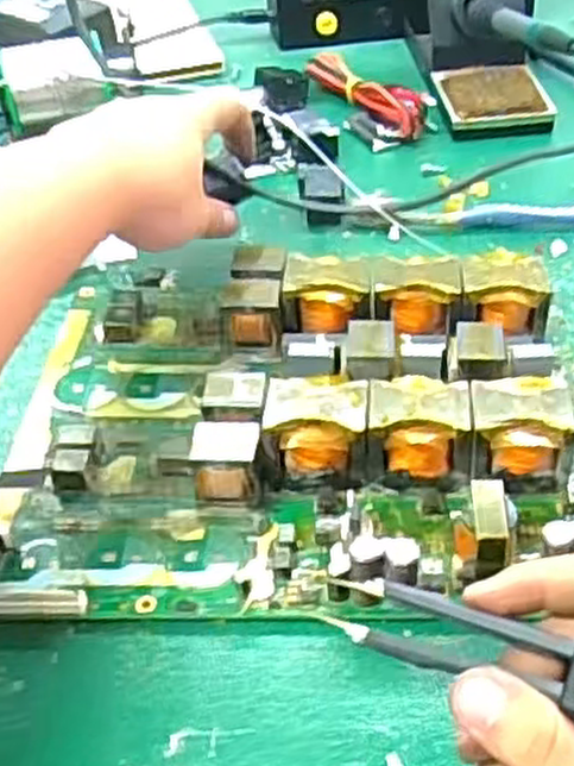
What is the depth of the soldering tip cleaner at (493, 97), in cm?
63.6
